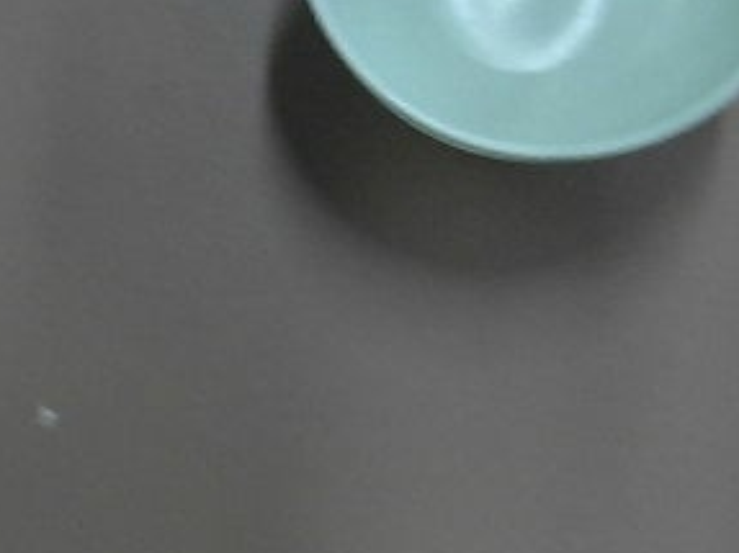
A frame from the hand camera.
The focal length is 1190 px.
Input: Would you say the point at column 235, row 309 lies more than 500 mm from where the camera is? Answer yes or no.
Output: No.
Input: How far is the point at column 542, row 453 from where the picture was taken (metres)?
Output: 0.350 m.
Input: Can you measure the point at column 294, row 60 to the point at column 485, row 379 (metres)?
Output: 0.111 m.
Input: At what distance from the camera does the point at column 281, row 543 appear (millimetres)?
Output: 343 mm.
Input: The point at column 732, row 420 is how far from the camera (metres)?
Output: 0.353 m.
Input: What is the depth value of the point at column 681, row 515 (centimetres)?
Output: 34.9 cm.
